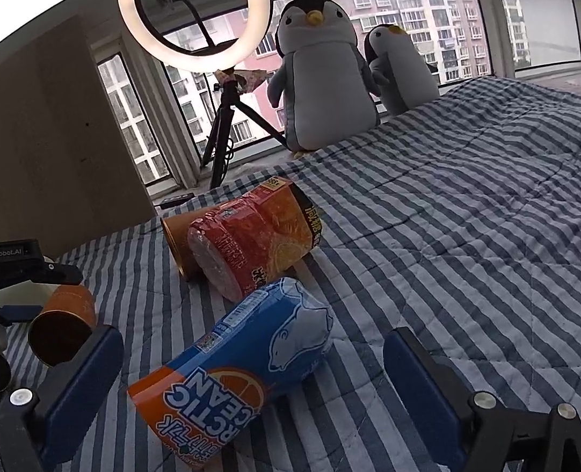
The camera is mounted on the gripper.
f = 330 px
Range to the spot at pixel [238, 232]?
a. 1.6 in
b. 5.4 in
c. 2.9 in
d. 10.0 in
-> d
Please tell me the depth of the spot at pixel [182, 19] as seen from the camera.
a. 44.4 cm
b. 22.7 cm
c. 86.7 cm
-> a
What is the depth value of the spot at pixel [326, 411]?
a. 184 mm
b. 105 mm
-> a
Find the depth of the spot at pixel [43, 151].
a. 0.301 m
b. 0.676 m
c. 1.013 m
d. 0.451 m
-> d
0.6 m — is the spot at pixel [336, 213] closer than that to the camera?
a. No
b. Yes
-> b
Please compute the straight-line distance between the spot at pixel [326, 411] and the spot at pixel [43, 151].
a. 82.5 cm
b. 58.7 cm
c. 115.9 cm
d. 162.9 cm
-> b
